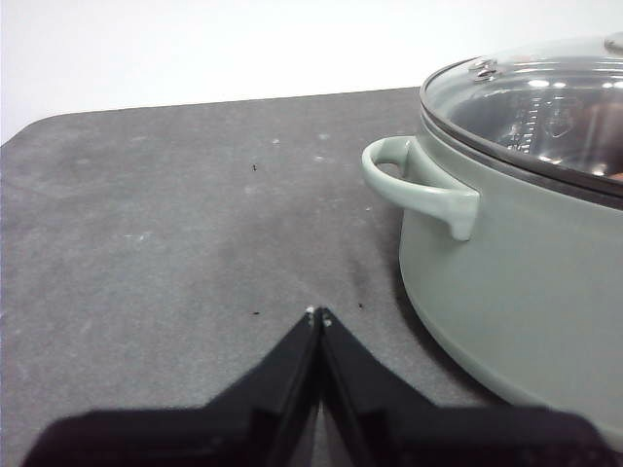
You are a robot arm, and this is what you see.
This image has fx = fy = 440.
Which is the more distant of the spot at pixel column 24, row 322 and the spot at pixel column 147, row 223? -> The spot at pixel column 147, row 223
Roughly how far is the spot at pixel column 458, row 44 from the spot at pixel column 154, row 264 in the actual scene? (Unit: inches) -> 25 in
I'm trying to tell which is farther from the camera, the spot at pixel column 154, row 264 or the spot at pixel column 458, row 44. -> The spot at pixel column 458, row 44
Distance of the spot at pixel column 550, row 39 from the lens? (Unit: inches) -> 30 in
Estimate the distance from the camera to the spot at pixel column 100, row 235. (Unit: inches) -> 16 in
